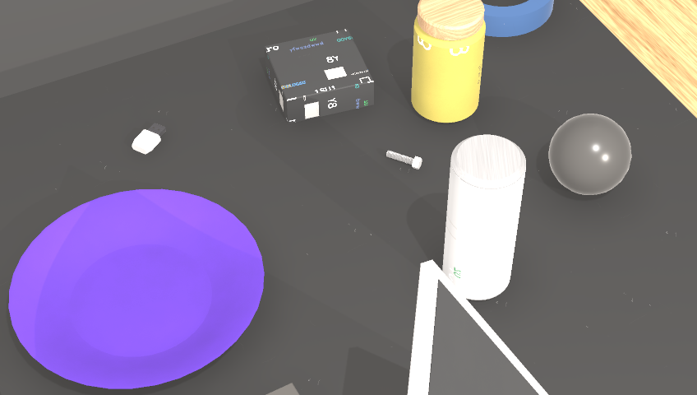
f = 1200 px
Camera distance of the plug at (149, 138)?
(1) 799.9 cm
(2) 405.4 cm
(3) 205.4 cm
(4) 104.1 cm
4
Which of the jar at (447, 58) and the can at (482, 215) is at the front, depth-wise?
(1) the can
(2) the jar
1
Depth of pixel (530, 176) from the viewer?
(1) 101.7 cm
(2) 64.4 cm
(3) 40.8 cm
1
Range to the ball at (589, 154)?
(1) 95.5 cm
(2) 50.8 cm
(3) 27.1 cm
1
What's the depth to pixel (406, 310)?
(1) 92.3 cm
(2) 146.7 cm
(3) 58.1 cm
1
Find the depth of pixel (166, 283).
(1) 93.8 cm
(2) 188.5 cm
1
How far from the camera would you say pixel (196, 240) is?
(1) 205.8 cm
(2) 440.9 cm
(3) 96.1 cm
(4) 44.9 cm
3
